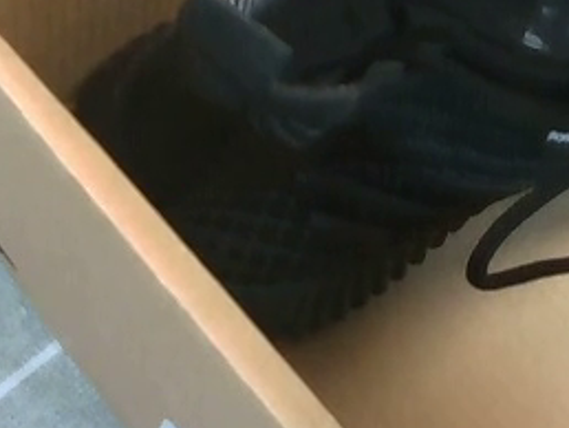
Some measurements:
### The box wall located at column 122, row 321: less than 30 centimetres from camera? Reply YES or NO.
YES

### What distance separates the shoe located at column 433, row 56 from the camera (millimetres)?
290 millimetres

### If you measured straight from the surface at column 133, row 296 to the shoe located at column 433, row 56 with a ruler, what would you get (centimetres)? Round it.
10 centimetres

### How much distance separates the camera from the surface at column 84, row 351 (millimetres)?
303 millimetres

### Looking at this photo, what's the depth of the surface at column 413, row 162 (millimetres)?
295 millimetres

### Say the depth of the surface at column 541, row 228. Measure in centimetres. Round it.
36 centimetres

